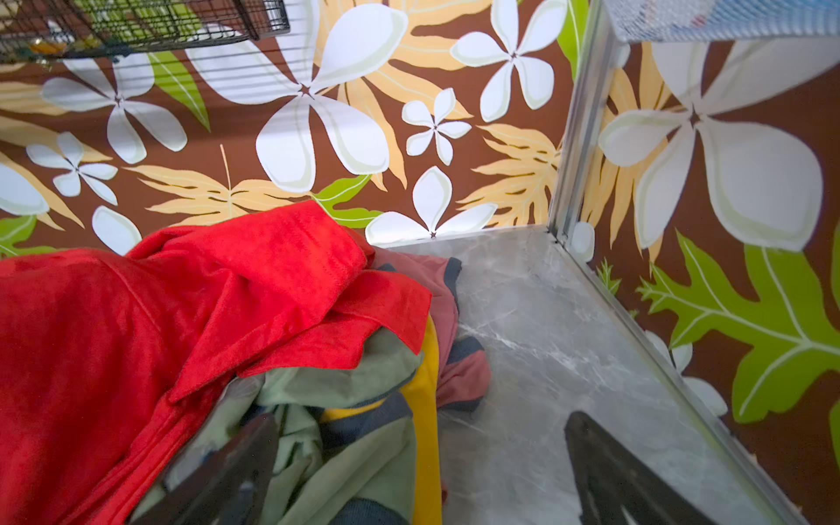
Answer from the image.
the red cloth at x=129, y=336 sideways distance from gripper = Left: 12.6 cm.
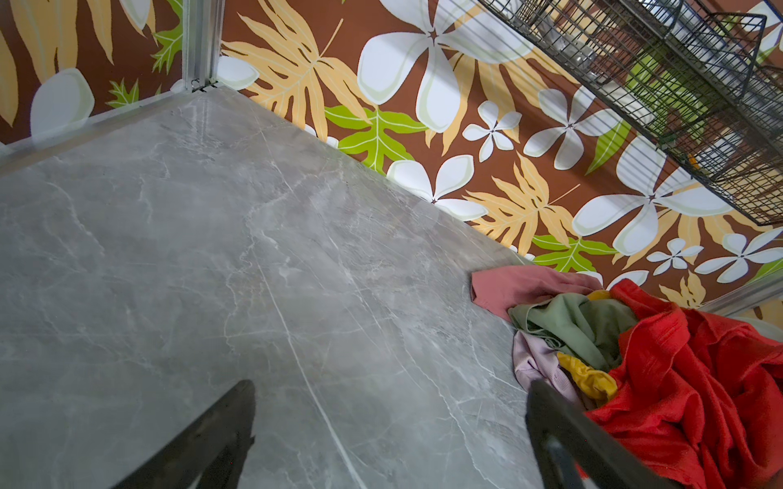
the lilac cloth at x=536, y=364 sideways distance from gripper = Right: 20.0 cm.
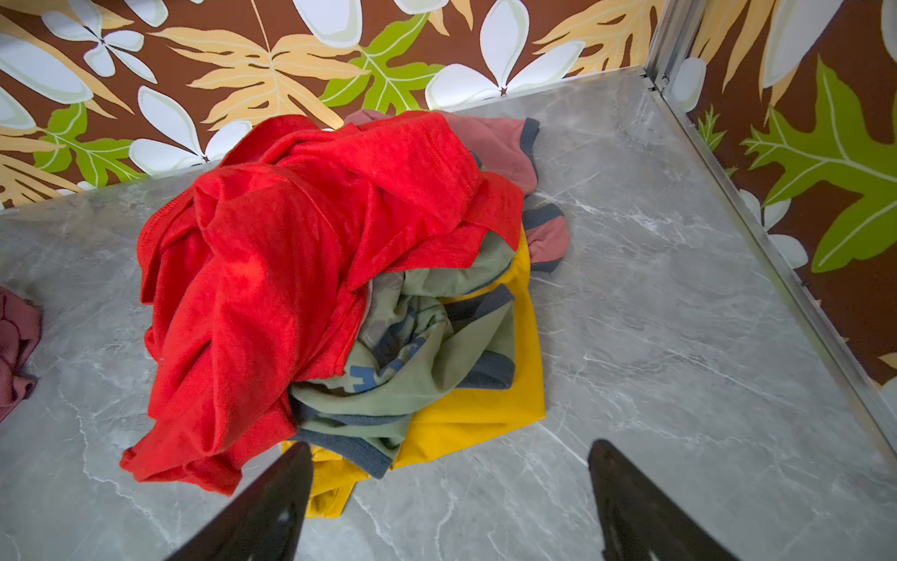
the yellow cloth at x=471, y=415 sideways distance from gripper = Right: 2.1 cm.
